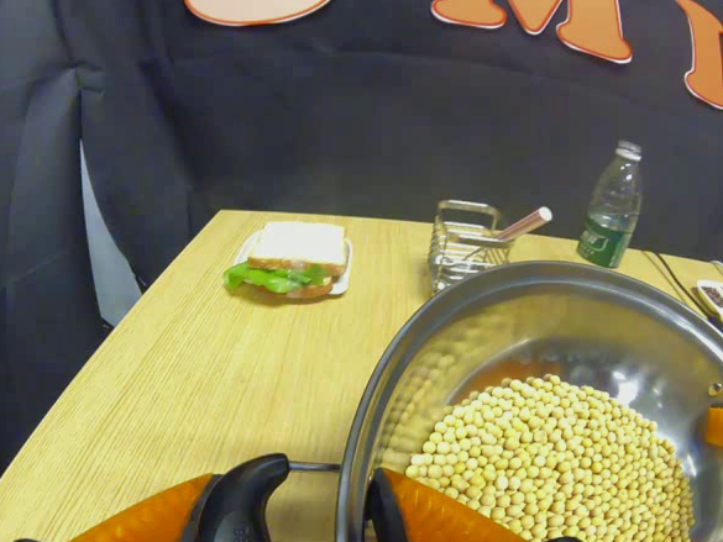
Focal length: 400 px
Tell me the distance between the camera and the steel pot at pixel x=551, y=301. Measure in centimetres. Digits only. 22.6
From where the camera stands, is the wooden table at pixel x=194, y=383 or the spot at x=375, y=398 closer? spot at x=375, y=398
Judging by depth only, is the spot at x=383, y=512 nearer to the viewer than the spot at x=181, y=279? yes
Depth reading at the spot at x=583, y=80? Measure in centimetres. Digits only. 51.2
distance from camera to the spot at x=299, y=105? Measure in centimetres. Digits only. 61.9
